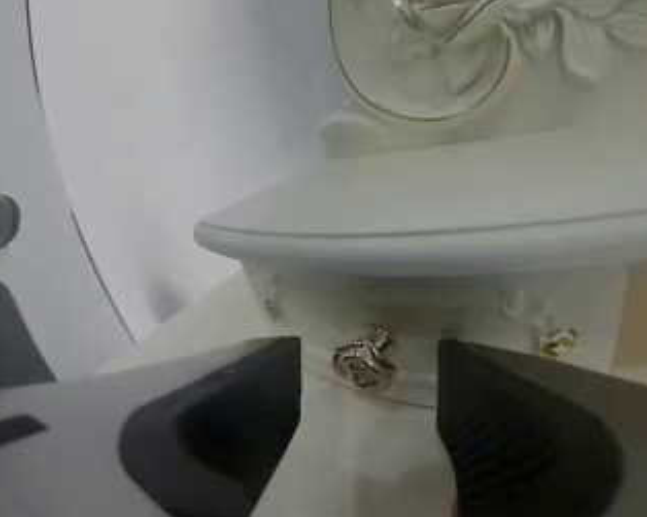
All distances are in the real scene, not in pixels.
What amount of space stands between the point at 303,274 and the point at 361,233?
0.042 meters

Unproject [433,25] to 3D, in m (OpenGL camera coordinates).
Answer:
(0.057, 0.124, -0.129)

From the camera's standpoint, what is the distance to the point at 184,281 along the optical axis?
0.588 m

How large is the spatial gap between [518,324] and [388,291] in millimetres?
43

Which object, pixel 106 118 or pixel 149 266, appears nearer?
pixel 106 118

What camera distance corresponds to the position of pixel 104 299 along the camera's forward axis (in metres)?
0.999

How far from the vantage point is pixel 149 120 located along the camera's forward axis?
1.403ft

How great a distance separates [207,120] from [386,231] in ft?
1.167

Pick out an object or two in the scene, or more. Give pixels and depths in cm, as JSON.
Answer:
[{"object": "probably light drawer", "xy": [464, 320], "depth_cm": 9.4}, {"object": "shelf", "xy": [582, 204], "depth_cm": 5.6}]

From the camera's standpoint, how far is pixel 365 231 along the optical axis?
8.2 cm

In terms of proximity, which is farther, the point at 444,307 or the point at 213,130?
the point at 213,130

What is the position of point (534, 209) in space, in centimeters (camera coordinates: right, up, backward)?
(5.0, 1.0, -6.3)

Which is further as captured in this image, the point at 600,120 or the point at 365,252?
the point at 600,120

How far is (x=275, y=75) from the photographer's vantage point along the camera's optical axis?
0.882 feet

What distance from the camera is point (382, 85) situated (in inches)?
6.88

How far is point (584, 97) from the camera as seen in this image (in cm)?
11.7

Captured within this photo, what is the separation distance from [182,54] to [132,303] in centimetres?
77.6

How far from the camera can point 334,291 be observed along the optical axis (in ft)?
0.375
